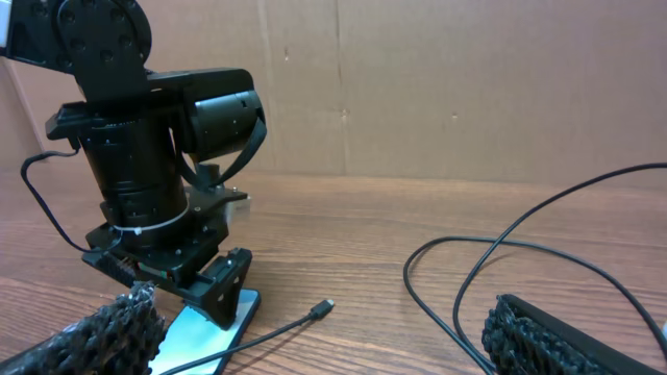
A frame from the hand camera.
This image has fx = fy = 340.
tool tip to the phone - 271 mm
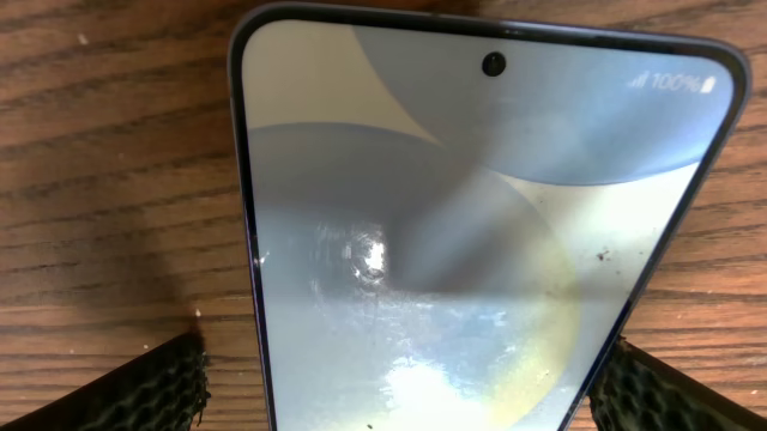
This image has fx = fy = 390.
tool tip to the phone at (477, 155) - 57 mm
